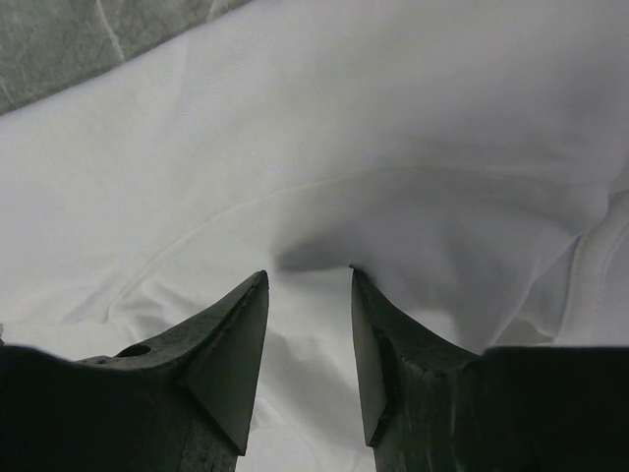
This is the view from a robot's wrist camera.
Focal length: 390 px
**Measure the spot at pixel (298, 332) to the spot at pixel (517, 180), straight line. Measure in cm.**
10.6

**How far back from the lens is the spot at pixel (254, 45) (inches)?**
4.6

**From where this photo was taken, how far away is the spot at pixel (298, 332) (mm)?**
169

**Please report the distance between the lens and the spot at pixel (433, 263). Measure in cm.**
12.8

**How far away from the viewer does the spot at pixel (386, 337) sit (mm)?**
84

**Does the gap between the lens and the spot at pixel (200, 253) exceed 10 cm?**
yep

